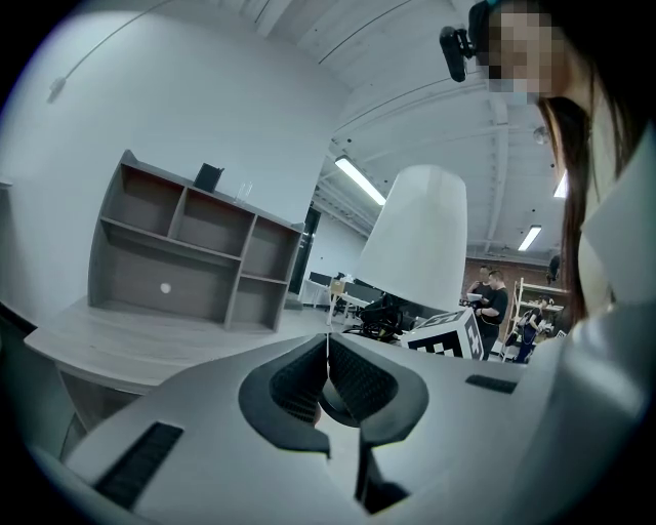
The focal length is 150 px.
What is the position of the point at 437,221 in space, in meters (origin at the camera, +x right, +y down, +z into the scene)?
(0.118, -0.043, 0.142)

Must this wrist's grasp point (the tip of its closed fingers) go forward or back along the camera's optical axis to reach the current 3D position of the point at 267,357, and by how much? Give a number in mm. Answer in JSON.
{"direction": "back", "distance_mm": 36}

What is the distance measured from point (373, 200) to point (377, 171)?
848 mm

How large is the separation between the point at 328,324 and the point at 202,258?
2.612 meters

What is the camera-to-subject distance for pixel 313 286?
3.571 m

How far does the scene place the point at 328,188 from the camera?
246.9cm

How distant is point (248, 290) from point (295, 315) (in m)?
2.385

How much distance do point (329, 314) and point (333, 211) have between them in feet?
7.388

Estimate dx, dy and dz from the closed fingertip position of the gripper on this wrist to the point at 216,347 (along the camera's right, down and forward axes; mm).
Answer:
(-325, 192, 246)

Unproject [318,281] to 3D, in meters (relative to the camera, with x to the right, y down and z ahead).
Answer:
(-0.189, 0.430, 3.369)

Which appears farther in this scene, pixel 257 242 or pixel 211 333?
pixel 257 242

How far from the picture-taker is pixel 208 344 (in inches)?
13.75

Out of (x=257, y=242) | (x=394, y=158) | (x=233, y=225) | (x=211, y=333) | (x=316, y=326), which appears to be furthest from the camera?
(x=316, y=326)

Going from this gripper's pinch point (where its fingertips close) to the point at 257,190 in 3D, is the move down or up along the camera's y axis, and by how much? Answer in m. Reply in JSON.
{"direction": "up", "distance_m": 0.343}

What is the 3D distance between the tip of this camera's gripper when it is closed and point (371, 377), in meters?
0.046

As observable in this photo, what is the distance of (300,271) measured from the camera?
11.322 feet

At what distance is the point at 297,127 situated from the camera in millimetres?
624

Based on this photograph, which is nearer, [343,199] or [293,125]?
[293,125]

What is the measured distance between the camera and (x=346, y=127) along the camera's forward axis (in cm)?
127.3

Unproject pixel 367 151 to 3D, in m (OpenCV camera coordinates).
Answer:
(0.474, -1.297, 1.549)

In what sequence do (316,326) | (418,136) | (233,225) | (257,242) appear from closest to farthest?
1. (233,225)
2. (257,242)
3. (418,136)
4. (316,326)

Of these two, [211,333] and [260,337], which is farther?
[260,337]

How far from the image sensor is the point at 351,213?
3.581 m

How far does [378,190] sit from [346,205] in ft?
4.157

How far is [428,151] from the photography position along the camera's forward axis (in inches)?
48.90

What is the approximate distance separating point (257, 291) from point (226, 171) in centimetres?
49.4

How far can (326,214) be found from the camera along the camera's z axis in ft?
11.933
